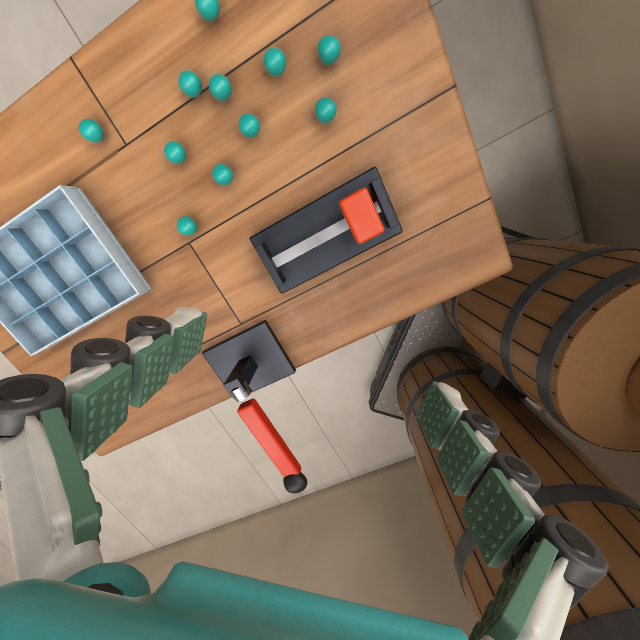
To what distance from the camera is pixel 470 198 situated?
387 millimetres

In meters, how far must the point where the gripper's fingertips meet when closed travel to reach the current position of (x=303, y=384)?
1.276

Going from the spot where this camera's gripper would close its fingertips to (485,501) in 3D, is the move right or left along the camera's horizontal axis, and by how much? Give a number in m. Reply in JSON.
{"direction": "right", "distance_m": 0.055}

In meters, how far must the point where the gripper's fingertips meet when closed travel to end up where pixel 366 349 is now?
1.193

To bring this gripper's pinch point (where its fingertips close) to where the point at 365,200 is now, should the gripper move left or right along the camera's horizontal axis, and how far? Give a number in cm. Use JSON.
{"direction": "right", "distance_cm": 5.3}

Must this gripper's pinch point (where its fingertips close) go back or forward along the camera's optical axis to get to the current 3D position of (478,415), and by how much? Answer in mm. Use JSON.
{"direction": "back", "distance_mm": 23}

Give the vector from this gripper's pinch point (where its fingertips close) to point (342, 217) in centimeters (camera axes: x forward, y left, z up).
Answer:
(23.6, -3.1, 15.9)

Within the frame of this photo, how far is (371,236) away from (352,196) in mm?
50

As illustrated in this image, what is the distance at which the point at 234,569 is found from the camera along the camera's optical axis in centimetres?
143.0

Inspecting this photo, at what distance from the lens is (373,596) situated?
1.062 meters

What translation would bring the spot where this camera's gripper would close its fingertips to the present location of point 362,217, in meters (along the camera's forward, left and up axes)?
(0.188, -0.051, 0.142)

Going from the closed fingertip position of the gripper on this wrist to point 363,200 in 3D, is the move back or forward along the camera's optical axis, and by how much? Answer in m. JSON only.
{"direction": "forward", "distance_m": 0.182}

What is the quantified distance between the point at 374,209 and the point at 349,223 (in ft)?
0.105

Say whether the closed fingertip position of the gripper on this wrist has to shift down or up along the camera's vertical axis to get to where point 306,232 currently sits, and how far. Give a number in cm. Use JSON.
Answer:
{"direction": "up", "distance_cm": 14.1}

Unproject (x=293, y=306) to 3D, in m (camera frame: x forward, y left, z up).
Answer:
(0.446, 0.041, 0.021)

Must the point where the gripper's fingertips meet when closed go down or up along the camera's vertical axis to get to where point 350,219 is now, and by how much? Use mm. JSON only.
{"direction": "up", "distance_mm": 140}

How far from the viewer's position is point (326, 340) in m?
0.463

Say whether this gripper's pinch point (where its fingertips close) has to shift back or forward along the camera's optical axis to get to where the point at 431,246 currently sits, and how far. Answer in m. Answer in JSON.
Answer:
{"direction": "forward", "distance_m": 0.261}

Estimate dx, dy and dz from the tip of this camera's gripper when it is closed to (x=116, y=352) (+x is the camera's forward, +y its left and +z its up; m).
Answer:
(-0.057, 0.062, 0.013)

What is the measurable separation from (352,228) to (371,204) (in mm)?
33
